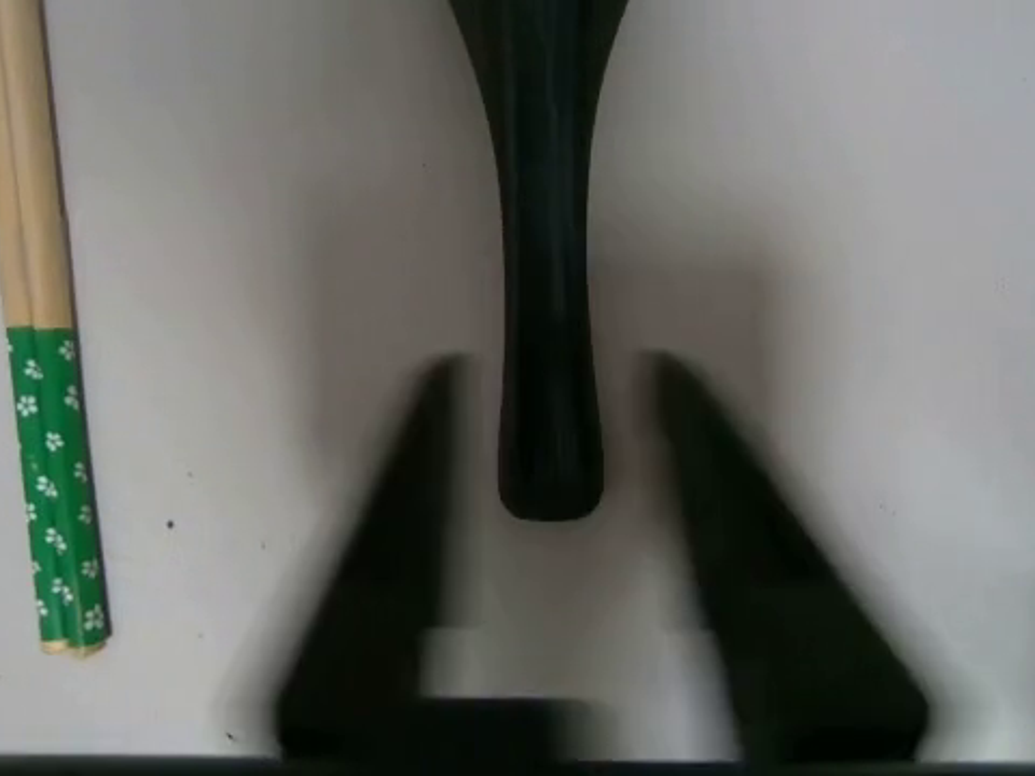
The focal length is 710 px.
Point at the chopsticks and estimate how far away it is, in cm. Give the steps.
Pixel: (35, 324)
Opposite edges: (8, 329), (74, 322)
Size in pixels = √((74 - 8)² + (329 - 322)²) = 66 px
Actual size ≈ 1.5 cm
Distance from the camera = focal length · actual size / size in pixels = 710 · 1.5 / 66 = 16.1 cm
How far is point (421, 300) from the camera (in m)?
0.167
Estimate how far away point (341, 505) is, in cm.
17.2
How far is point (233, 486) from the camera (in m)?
0.173
